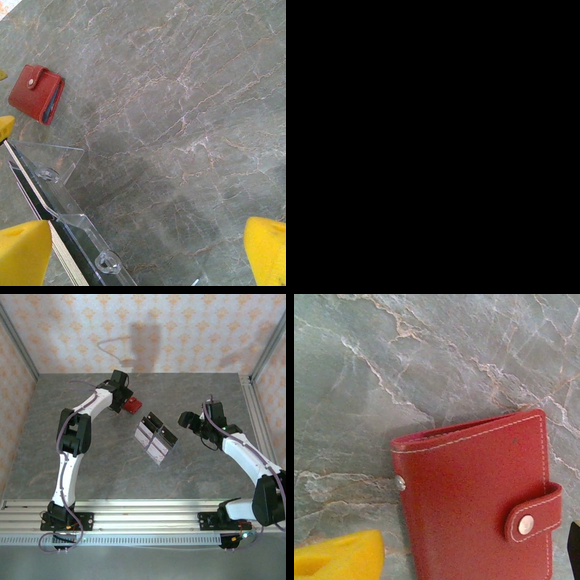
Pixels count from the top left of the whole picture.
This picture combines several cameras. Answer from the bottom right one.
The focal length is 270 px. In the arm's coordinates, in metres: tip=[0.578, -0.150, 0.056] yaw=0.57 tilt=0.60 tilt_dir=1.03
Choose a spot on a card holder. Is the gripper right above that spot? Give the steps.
Card holder: at (475, 504)
Where the gripper would land: (452, 514)
Error right in the image ≈ 0.011 m
Error up in the image ≈ 0.002 m
Image right, in the arm's axes = (cos(yaw), sin(yaw)) = (cos(0.57), sin(0.57)) = (0.842, 0.540)
Image up, in the arm's axes = (-sin(yaw), cos(yaw)) = (-0.540, 0.842)
Move = error right * image right + error up * image up = 0.011 * (0.842, 0.540) + 0.002 * (-0.540, 0.842) = (0.008, 0.008) m
Goal = tip + move = (0.578, -0.150) + (0.008, 0.008) = (0.586, -0.142) m
Length of the move = sqrt(0.008^2 + 0.008^2) = 0.011 m
Lined up (within 0.02 m)? 0.011 < 0.02, so yes
